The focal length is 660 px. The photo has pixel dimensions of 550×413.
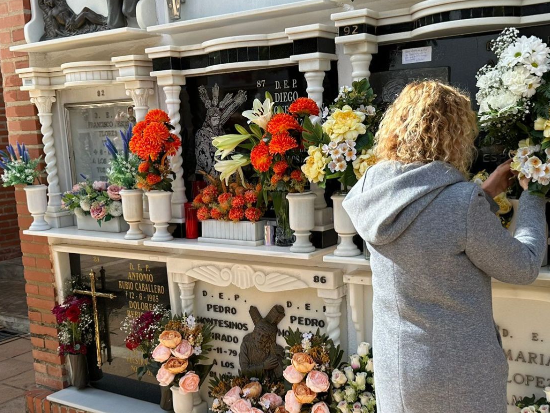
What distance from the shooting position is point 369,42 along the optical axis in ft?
8.40

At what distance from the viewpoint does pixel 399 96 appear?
2.09m

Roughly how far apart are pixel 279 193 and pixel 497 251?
1125mm

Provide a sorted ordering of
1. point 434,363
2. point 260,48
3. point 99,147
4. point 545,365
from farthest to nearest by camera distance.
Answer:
point 99,147, point 260,48, point 545,365, point 434,363

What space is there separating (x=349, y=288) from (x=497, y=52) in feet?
3.67

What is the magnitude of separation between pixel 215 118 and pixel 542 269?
63.1 inches

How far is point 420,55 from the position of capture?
2512 mm

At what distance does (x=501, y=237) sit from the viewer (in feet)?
5.99

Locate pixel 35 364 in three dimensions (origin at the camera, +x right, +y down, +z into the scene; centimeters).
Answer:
(-149, 98, 405)

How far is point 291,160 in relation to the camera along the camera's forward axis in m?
2.66

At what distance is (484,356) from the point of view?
74.1 inches

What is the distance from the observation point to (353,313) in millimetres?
2798

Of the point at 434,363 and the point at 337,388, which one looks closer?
the point at 434,363

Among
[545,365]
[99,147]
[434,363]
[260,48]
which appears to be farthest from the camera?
[99,147]

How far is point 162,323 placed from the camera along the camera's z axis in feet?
10.9

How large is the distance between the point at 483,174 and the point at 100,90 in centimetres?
220

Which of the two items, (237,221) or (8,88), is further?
(8,88)

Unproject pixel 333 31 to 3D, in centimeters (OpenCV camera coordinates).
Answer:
(23, -71, 274)

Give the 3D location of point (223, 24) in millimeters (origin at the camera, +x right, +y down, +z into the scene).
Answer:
(-235, -831, 3092)

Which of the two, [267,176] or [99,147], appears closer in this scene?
[267,176]

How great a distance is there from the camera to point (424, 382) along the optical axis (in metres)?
1.90

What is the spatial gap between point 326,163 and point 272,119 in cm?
30

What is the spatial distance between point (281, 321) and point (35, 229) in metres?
1.53
